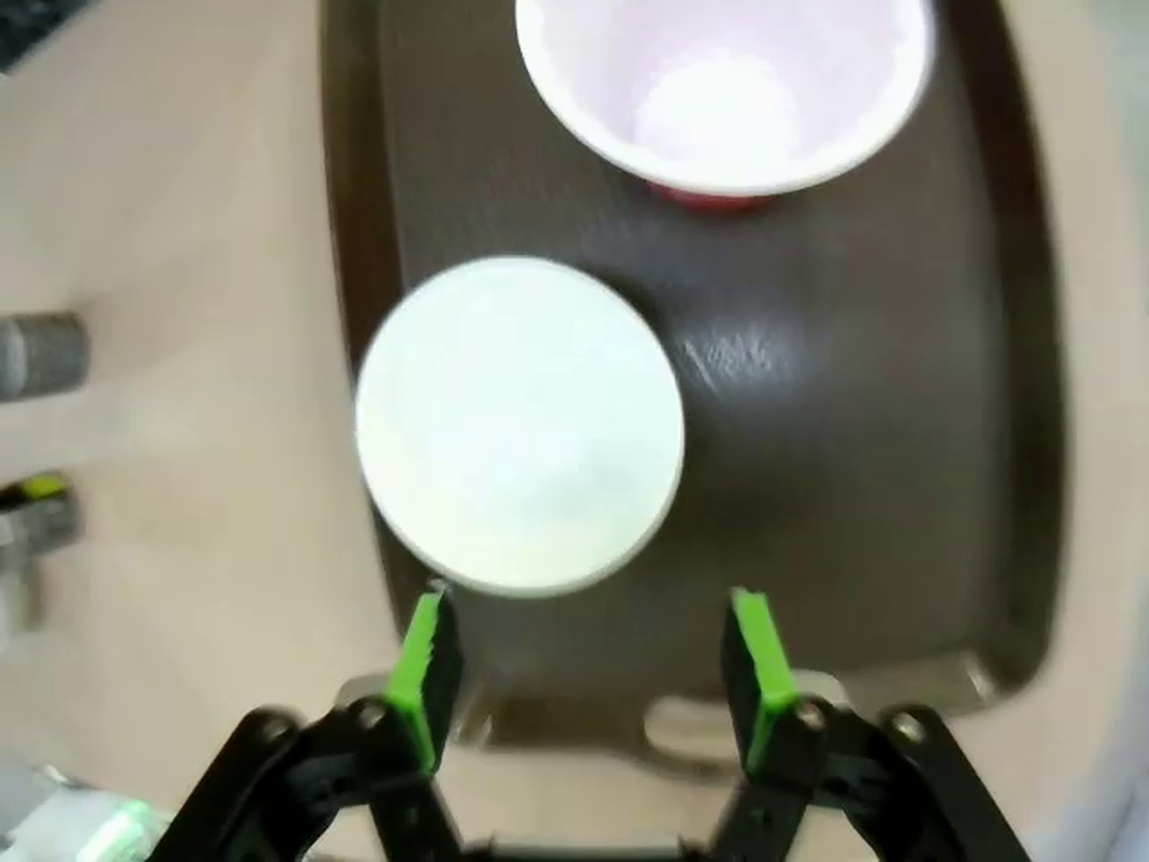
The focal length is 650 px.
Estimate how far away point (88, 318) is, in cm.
30.3
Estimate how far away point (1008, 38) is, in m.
0.185
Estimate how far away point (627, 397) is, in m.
0.202
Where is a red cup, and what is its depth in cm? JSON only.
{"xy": [722, 81], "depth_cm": 22.5}
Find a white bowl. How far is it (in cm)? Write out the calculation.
Pixel: (523, 426)
Endpoints: (519, 257), (519, 597)
Size in pixels = 597 − 257 = 340 px
True size ≈ 11.3 cm
Depth = focal length × true size ÷ size in pixels = 650 × 11.3 ÷ 340 = 21.6 cm
